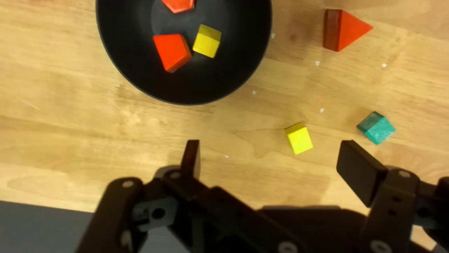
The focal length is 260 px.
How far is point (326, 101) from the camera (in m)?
0.37
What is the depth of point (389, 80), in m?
0.36
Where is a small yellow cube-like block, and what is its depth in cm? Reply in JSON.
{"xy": [207, 40], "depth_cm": 30.6}
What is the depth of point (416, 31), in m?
0.34
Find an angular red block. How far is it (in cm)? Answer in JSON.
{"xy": [171, 52], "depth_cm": 28.7}
